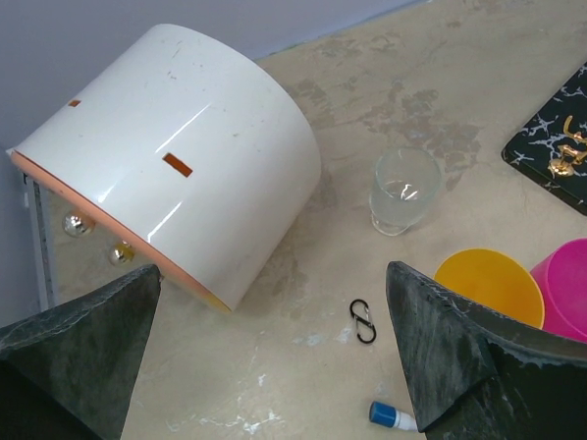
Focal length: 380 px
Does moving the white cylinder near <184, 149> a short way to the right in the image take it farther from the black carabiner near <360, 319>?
No

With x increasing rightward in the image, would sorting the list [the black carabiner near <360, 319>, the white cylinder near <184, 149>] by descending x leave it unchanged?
Yes

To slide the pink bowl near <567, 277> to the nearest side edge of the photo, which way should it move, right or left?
Right

